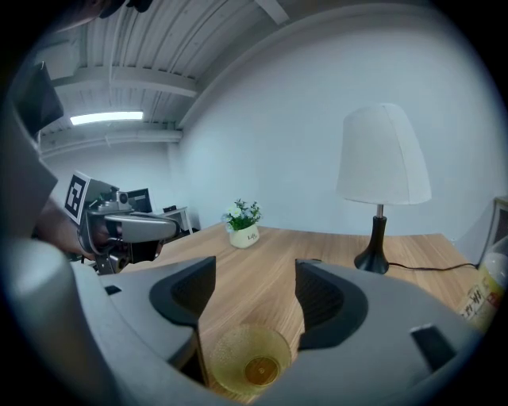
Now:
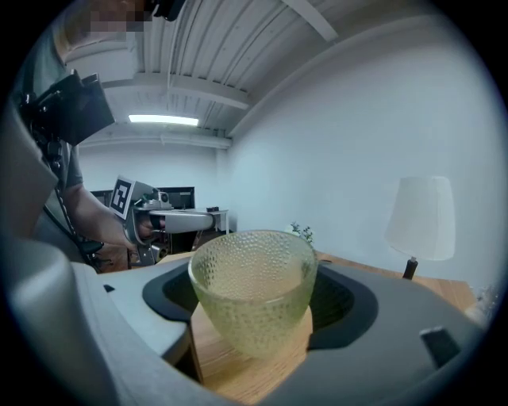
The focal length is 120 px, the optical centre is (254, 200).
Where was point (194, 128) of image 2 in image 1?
[141, 123]
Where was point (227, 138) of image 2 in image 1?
[177, 130]
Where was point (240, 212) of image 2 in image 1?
[200, 207]
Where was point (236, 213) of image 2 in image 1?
[196, 209]
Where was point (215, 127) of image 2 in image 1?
[164, 120]
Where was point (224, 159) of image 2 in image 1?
[175, 153]
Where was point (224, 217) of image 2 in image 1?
[184, 215]
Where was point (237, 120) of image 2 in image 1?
[186, 109]
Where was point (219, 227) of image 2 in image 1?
[182, 228]
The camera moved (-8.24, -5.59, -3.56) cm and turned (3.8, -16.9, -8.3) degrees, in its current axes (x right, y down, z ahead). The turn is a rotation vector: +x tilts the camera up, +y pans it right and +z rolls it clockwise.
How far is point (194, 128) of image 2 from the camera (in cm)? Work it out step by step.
In image 1: (141, 123)
Lens distortion: too large to triangulate
Depth ≈ 222.4 cm
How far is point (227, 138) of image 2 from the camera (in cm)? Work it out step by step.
In image 1: (177, 130)
Lens distortion: too large to triangulate
Depth ≈ 226.3 cm
